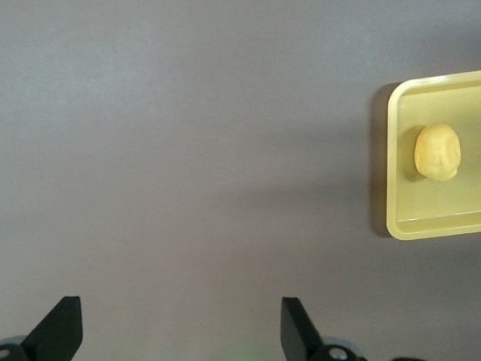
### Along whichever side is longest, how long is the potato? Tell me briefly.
I'd put the potato at 8.5 cm.

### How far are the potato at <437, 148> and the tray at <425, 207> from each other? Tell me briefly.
Around 12.4 cm.

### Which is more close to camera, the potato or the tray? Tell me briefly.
The potato is nearer.

